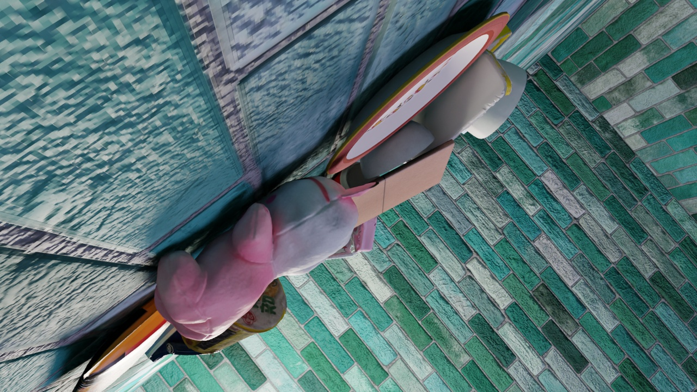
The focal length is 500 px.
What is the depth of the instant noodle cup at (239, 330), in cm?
59.3
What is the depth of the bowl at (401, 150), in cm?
65.3
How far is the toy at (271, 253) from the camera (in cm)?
46.7
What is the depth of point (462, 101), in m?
0.619
